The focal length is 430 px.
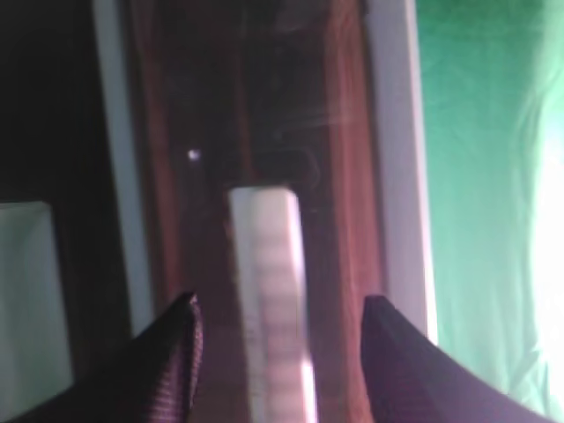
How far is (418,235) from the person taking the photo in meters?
0.142

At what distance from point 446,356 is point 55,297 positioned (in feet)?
0.433

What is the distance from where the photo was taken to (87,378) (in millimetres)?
76

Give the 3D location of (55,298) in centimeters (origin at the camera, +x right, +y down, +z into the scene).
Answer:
(-8.0, 3.6, 15.4)

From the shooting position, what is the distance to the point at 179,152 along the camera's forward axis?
150mm

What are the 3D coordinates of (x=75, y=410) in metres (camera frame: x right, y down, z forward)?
(-0.031, 0.032, 0.065)

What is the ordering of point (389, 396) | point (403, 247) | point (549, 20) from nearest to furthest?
point (389, 396)
point (403, 247)
point (549, 20)

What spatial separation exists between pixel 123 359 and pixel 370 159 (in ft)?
0.313

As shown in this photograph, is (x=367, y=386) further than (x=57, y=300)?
No

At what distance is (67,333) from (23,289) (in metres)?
0.025

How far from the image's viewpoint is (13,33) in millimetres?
152

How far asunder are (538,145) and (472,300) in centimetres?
13.8

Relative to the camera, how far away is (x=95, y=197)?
0.510 ft

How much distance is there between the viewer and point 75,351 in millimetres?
157

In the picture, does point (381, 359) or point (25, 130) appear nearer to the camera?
point (381, 359)

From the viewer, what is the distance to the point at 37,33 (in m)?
0.151

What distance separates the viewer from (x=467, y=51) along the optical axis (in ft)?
1.146

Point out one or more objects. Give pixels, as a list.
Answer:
- topmost dark purple translucent drawer (336, 175)
